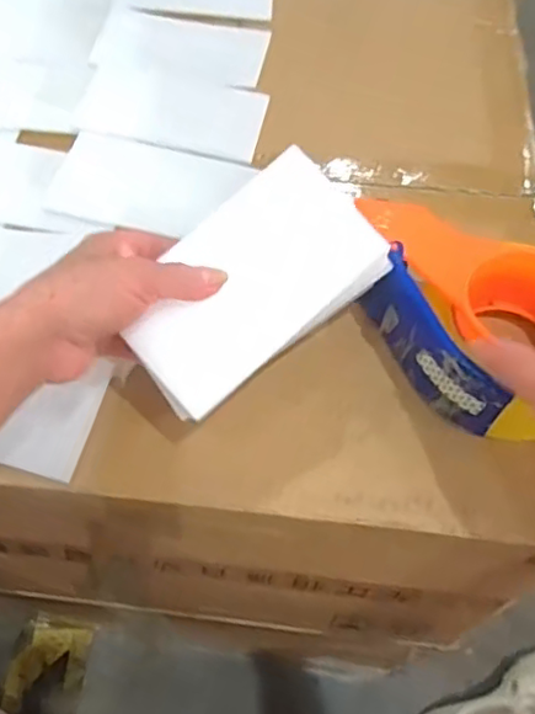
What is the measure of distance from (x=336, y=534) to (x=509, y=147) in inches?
13.37

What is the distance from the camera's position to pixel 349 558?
1.485ft

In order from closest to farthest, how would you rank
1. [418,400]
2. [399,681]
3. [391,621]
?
[418,400], [391,621], [399,681]

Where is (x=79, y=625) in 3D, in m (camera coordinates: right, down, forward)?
(-0.239, 0.339, 0.886)

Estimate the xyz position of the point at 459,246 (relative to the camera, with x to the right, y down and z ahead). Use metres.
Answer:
(0.109, -0.064, 0.436)

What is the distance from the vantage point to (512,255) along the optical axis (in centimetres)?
43.4

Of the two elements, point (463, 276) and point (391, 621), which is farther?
point (391, 621)

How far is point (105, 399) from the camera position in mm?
429

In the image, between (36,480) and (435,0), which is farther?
(435,0)

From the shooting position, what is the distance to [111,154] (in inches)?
21.33

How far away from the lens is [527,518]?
0.418 m

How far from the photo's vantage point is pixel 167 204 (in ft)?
1.795

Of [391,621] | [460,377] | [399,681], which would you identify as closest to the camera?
[460,377]

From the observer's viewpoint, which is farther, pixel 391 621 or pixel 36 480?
pixel 391 621

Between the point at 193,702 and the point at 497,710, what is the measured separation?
33.5 centimetres

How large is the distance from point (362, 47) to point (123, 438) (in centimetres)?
39.9

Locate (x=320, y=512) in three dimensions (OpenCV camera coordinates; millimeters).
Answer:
(28, 87, 410)

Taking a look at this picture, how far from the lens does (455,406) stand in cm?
42.8

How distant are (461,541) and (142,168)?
347mm

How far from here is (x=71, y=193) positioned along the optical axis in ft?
1.712

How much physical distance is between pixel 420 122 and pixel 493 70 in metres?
0.081

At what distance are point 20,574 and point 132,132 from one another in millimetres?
393

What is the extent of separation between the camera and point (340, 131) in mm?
588
